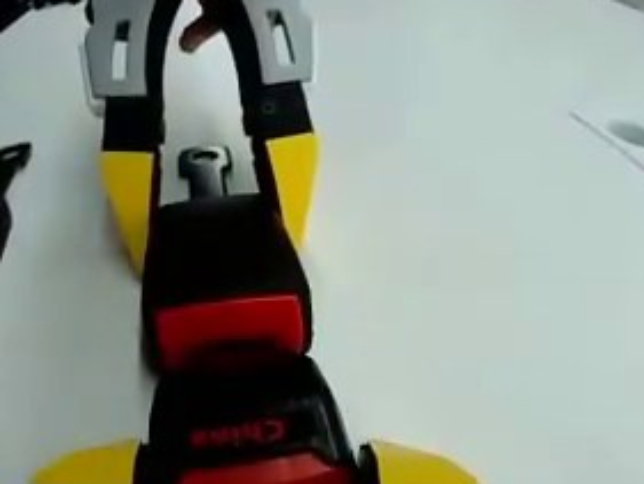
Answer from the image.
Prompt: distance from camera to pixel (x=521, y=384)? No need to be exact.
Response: Close to 15 cm.

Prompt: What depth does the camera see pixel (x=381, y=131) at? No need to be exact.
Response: Somewhere near 29 cm.

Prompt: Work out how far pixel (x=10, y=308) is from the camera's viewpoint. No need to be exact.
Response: I'd estimate 17 cm.

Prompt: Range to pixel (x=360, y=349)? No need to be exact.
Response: Pixel (x=360, y=349) sits about 16 cm away.

